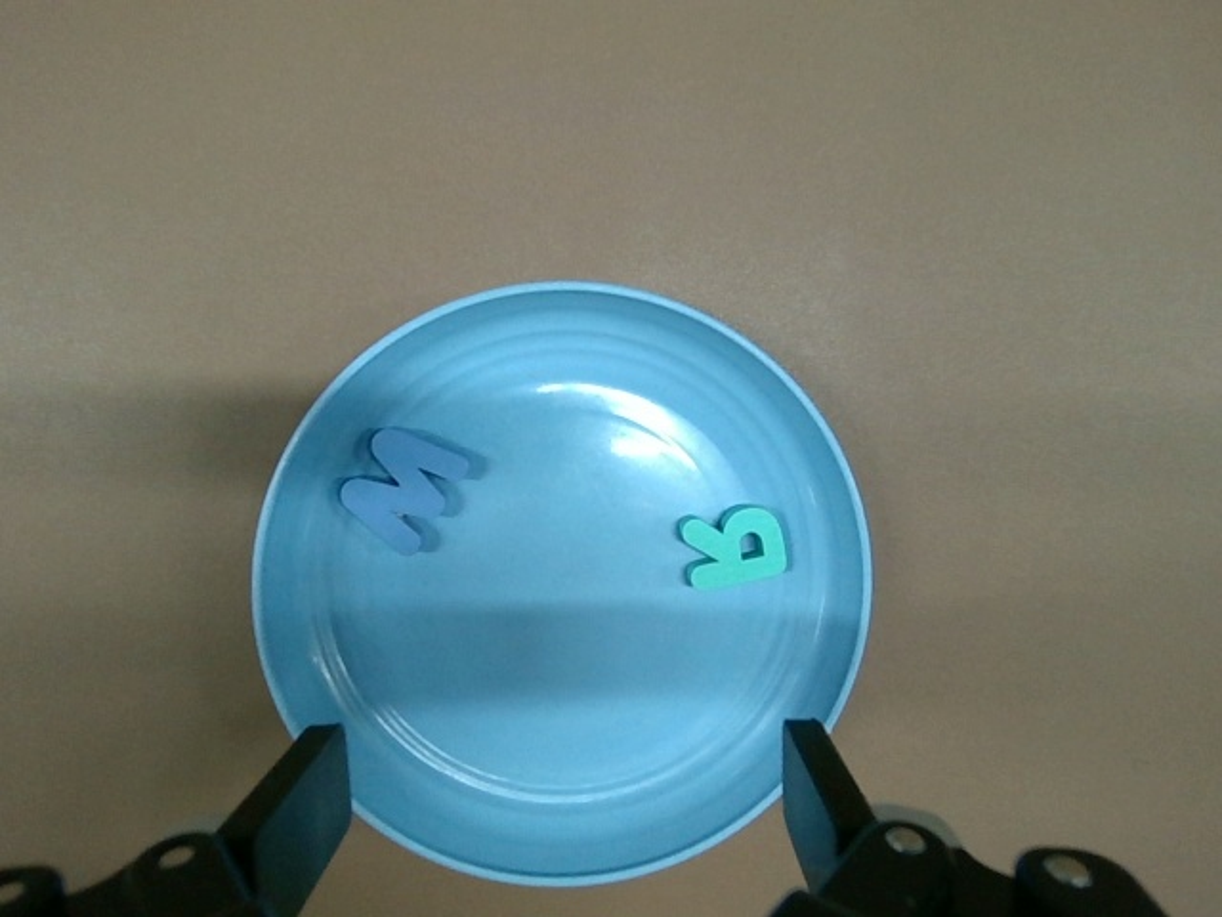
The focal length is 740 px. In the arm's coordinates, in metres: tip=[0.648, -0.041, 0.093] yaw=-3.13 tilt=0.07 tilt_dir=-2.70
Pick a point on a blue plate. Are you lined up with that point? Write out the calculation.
Blue plate: pixel (562, 549)
Where the gripper would land: (564, 610)
Offset right in the picture ~ -0.001 m
Offset up in the picture ~ 0.022 m
Picture right, in the arm's axes = (cos(yaw), sin(yaw)) = (cos(-3.13), sin(-3.13)) = (-1.000, -0.012)
Picture up, in the arm's axes = (-sin(yaw), cos(yaw)) = (0.012, -1.000)
Move = offset right * picture right + offset up * picture up = -0.001 * (-1.000, -0.012) + 0.022 * (0.012, -1.000) = (0.001, -0.022) m
Target = tip + move = (0.648, -0.041) + (0.001, -0.022) = (0.649, -0.063) m
Length of the move = sqrt(0.001**2 + (-0.022)**2) = 0.022 m
Lined up (within 0.02 m)? 0.022 >= 0.02, so no
